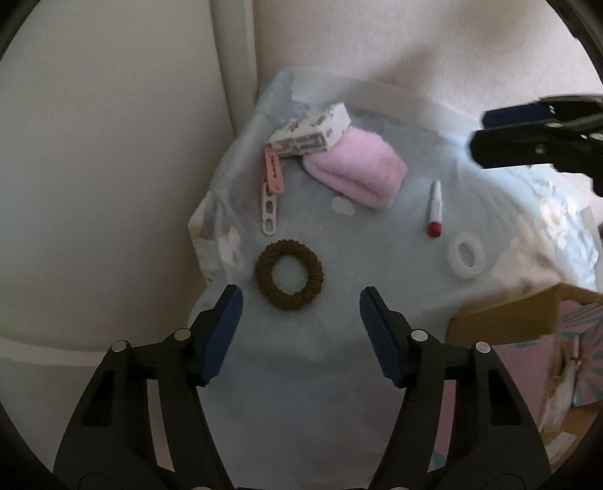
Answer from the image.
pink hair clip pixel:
[273, 169]
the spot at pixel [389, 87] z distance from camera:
23cm
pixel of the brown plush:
Can't see any brown plush
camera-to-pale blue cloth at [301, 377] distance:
14cm
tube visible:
Yes
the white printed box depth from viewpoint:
19cm
